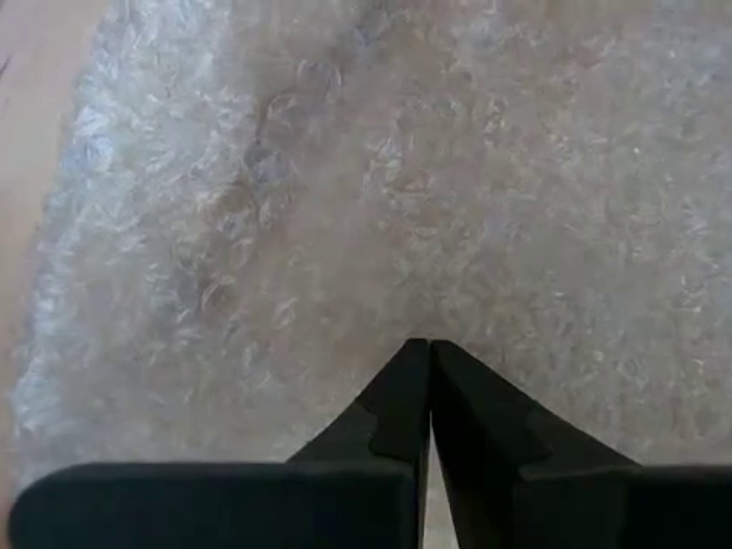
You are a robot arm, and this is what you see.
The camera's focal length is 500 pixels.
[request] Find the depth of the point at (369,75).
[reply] 11 centimeters
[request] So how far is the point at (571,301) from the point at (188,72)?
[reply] 10 centimeters
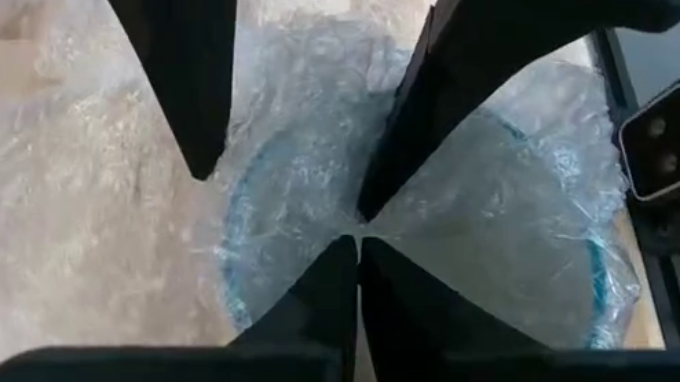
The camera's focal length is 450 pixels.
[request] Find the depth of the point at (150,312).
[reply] 19 centimeters
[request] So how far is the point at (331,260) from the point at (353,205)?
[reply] 3 centimeters
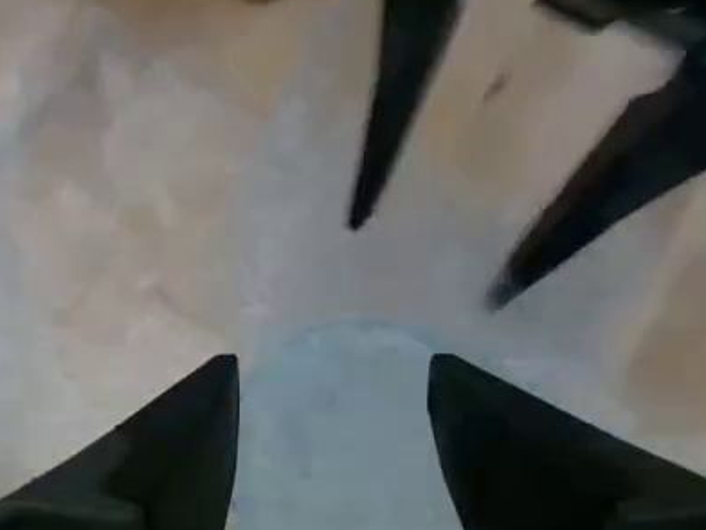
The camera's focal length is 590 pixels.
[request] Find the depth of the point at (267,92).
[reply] 34 centimeters
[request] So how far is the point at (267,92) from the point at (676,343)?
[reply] 26 centimeters
